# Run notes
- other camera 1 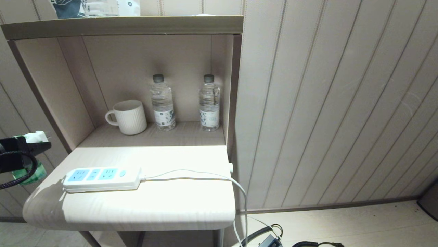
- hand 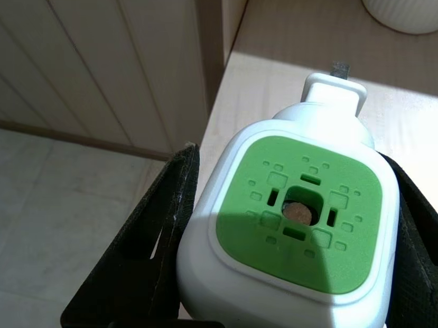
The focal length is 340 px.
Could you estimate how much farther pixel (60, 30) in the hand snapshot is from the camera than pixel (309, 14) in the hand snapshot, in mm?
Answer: Approximately 357mm.
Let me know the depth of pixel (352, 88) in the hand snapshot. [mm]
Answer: Approximately 101mm.
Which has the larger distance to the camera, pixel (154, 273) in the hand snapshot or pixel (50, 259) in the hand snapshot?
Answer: Pixel (50, 259) in the hand snapshot.
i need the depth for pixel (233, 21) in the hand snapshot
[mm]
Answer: Approximately 277mm.
